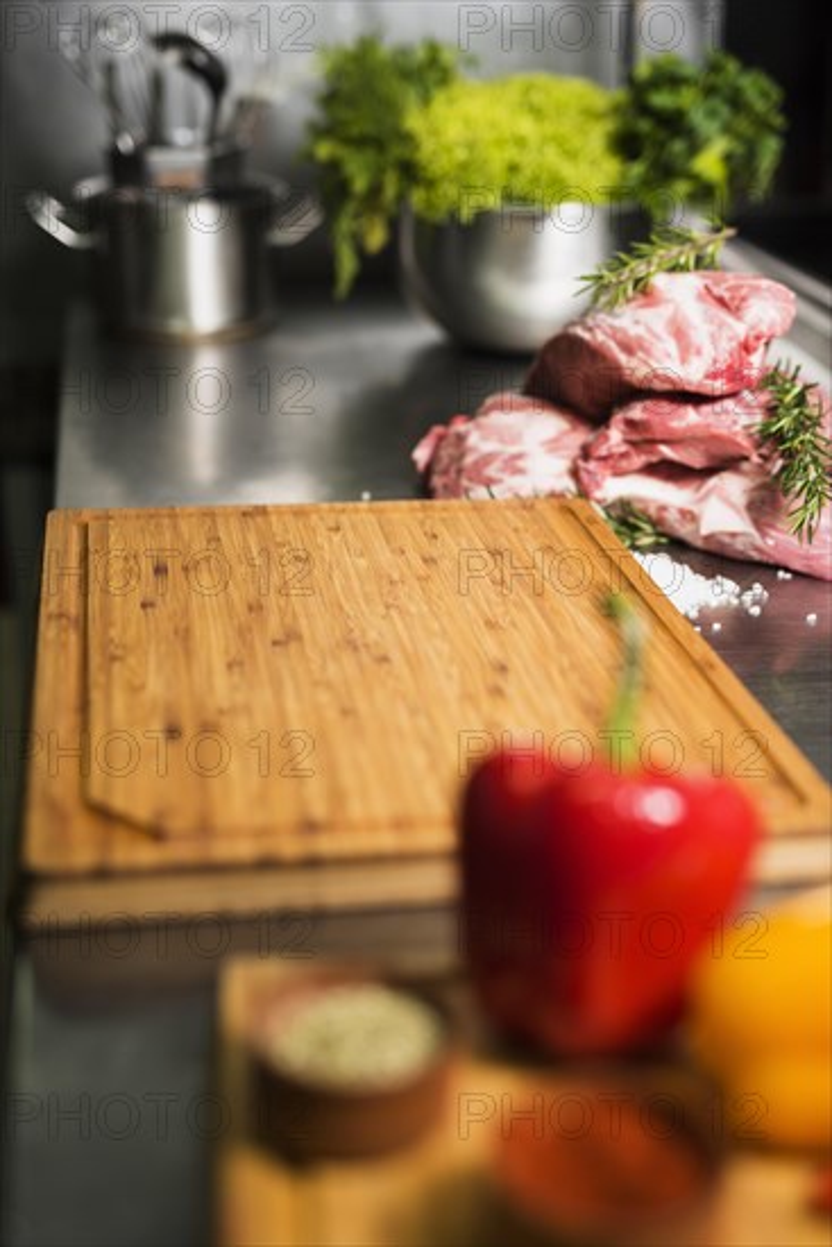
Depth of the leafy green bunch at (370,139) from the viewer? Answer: It's 2.32 m away.
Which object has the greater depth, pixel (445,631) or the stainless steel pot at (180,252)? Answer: That would be the stainless steel pot at (180,252).
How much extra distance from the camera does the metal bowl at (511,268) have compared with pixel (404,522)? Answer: The metal bowl at (511,268) is farther by 0.43 m.
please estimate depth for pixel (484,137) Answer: It's about 2.22 m away.
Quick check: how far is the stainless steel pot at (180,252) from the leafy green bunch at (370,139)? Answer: 0.20 m
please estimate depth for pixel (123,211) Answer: The depth is 2.29 m.
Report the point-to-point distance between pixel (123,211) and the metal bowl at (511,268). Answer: ~0.35 m
